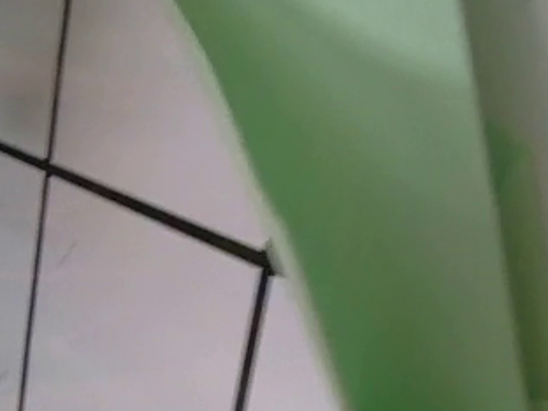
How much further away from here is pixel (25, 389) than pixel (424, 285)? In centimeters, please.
11 cm behind.
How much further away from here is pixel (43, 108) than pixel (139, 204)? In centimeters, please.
4 cm behind.
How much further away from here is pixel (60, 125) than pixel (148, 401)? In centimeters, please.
4 cm behind.
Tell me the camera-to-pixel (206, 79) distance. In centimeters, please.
Maybe 17 cm.
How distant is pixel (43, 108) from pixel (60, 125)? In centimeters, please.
It comes to 1 cm.
